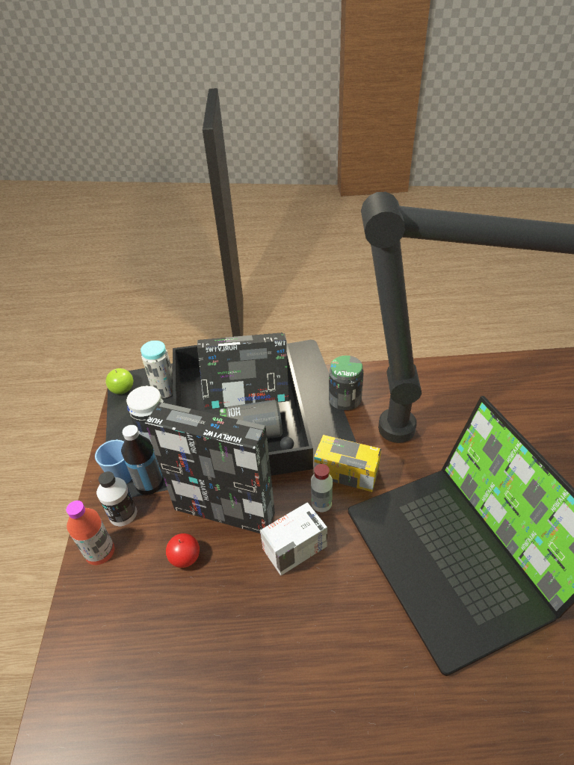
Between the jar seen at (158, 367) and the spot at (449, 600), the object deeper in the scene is the jar seen at (158, 367).
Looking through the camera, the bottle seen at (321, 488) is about 1.1 meters away.
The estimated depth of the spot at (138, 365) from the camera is 2.6 meters.
